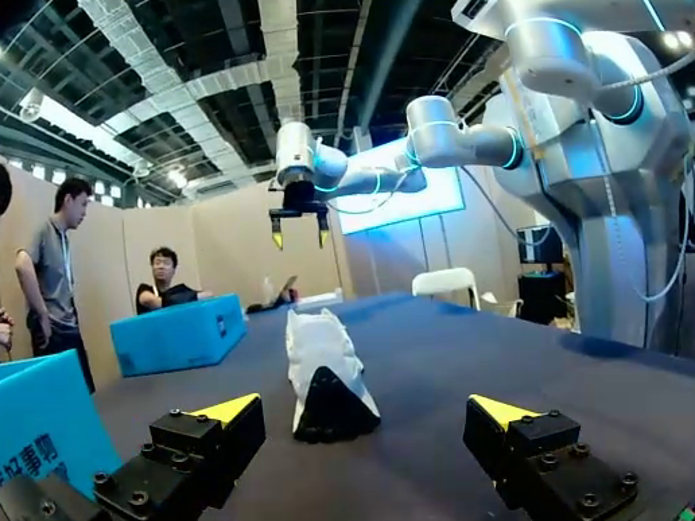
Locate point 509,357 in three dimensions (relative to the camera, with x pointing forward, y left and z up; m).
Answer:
(0.339, -0.229, -0.133)

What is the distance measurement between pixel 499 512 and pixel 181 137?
6.544m

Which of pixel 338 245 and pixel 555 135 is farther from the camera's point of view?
pixel 338 245

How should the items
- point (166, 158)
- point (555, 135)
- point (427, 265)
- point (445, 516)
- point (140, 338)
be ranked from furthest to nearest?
point (166, 158) → point (427, 265) → point (140, 338) → point (555, 135) → point (445, 516)

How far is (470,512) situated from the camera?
11.4cm

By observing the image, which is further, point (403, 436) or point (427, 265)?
point (427, 265)

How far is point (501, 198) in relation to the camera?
2561mm

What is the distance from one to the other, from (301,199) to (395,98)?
18.723 feet

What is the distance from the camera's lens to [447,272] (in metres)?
1.817

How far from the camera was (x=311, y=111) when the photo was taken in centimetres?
533.9

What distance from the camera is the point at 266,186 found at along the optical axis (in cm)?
266.7

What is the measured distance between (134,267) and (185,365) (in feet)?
7.529

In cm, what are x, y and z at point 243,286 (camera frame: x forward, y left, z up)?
(267.4, 103.1, -23.4)

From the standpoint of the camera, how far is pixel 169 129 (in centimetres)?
445.1

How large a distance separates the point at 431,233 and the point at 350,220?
0.745 metres

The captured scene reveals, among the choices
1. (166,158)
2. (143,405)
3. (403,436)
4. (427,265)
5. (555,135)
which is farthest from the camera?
(166,158)

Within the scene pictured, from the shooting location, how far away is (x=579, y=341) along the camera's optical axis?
0.311m

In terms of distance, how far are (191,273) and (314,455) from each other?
293.8 centimetres

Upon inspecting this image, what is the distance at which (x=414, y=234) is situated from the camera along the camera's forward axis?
2504mm

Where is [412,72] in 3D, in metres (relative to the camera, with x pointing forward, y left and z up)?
(4.598, -1.185, 3.744)

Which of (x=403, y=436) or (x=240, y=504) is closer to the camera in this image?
(x=240, y=504)

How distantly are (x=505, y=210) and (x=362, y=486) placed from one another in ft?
9.709

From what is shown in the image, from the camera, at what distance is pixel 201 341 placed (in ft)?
1.860
